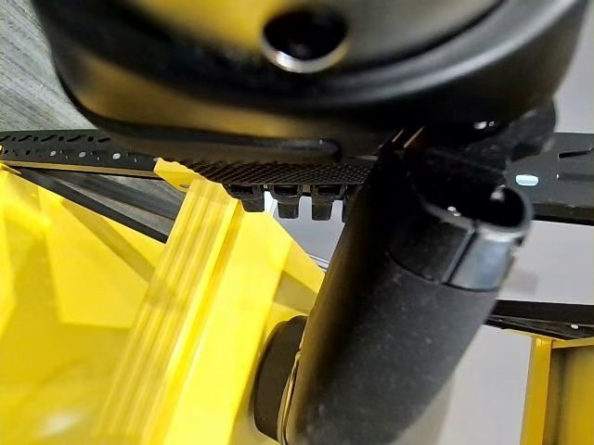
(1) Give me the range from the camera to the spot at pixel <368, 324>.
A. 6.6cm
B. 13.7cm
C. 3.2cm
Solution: A
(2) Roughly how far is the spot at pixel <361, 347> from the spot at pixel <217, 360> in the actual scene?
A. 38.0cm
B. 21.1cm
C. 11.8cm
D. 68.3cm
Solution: B
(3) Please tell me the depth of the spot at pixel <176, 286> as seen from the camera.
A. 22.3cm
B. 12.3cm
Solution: A
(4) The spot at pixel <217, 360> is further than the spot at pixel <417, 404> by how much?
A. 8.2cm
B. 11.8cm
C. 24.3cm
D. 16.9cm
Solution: D
